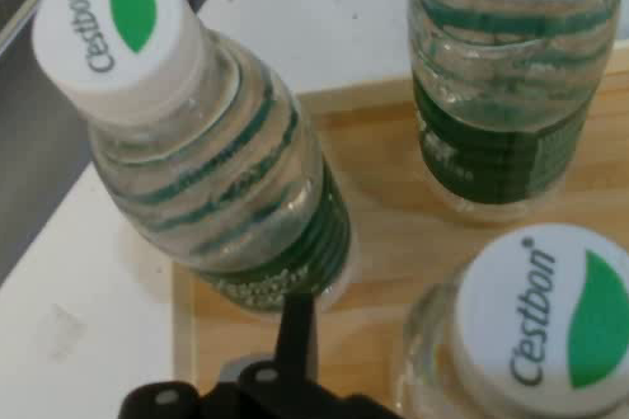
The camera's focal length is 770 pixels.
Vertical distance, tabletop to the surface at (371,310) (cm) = 0.0
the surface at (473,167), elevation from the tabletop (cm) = 6.7
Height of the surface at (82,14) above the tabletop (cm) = 19.3
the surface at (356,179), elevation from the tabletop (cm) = 0.0
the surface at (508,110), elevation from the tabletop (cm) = 11.6
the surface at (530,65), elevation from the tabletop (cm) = 13.7
